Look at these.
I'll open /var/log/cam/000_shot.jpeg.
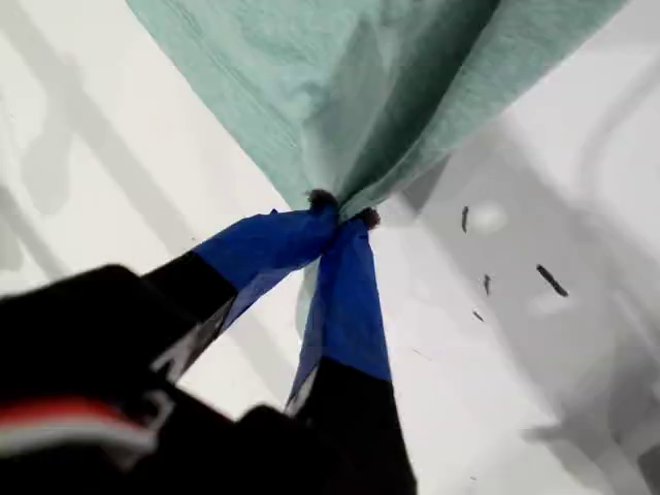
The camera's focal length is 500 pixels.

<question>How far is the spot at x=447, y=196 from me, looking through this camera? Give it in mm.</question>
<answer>191 millimetres</answer>
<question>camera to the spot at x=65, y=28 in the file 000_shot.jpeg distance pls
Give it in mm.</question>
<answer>267 millimetres</answer>
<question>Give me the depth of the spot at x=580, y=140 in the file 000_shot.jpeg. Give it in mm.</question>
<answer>159 millimetres</answer>
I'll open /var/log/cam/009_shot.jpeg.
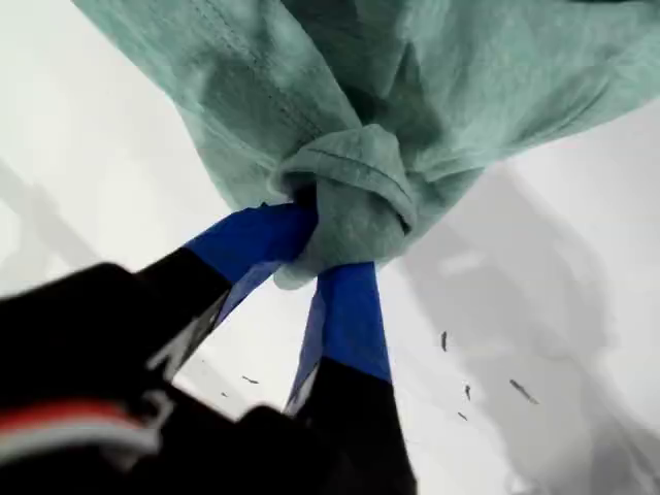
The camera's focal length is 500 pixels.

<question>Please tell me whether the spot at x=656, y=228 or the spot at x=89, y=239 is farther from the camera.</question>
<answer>the spot at x=89, y=239</answer>
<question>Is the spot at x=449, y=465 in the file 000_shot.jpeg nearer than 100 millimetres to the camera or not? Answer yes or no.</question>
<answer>no</answer>
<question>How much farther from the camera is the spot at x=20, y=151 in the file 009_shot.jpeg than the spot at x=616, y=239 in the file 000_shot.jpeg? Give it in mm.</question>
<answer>113 millimetres</answer>
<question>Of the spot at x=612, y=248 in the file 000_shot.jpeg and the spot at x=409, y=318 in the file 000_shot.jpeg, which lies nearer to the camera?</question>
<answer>the spot at x=612, y=248 in the file 000_shot.jpeg</answer>
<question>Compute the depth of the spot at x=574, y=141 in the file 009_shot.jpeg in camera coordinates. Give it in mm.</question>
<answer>154 millimetres</answer>
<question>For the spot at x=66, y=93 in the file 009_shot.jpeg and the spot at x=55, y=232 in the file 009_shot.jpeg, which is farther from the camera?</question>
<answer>the spot at x=55, y=232 in the file 009_shot.jpeg</answer>
